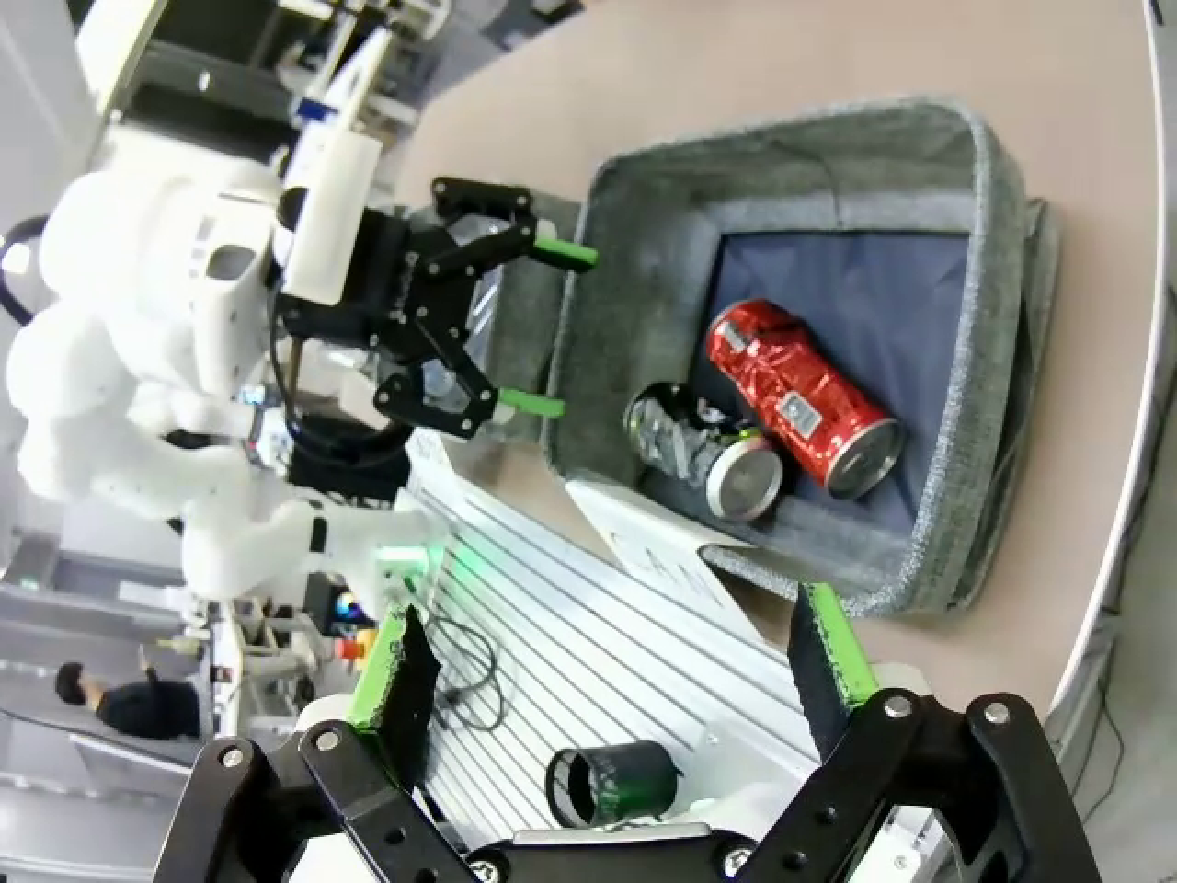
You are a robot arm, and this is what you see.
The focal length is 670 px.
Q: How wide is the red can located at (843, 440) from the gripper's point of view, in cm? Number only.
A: 4.7
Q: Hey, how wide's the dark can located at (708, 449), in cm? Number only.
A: 4.8
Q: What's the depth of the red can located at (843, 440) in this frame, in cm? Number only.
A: 30.6
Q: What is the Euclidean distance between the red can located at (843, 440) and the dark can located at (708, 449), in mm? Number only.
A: 93
